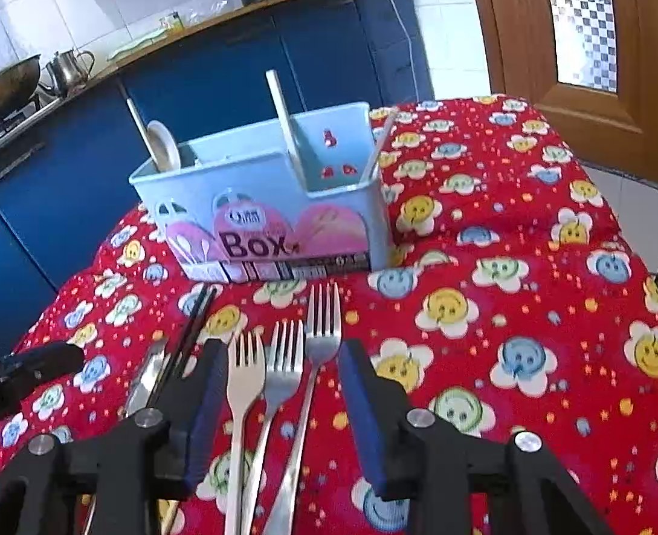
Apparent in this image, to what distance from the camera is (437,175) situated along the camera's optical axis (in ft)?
1.114

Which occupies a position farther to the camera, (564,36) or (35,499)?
(564,36)

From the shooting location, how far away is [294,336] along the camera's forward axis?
0.243 meters

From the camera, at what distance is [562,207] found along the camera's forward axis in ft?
0.877

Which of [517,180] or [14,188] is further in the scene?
[14,188]

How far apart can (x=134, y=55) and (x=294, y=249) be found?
2.234 feet

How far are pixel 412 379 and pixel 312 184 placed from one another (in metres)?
0.177

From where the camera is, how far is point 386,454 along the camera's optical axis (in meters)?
0.074

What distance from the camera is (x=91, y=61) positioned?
2.825 ft

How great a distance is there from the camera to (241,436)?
7.49 inches

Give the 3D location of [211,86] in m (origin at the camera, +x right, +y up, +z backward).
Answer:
(-0.280, 0.449, -0.804)

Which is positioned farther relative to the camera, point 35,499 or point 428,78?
point 428,78

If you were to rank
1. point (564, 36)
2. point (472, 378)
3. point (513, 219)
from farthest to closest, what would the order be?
1. point (564, 36)
2. point (513, 219)
3. point (472, 378)

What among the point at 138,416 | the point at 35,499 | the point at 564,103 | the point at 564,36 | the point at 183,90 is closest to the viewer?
the point at 35,499

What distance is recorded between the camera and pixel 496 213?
0.285m

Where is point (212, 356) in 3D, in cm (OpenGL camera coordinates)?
(-3.4, -2.7, -10.5)

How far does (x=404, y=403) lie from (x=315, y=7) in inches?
46.48

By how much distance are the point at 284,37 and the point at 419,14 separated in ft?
2.541

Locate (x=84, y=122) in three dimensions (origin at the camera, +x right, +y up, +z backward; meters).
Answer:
(-0.510, 0.310, -0.618)

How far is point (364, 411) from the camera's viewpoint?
9.2cm

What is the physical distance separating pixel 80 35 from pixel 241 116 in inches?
27.61

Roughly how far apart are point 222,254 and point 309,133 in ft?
0.388

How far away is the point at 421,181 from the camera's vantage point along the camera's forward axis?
1.107ft
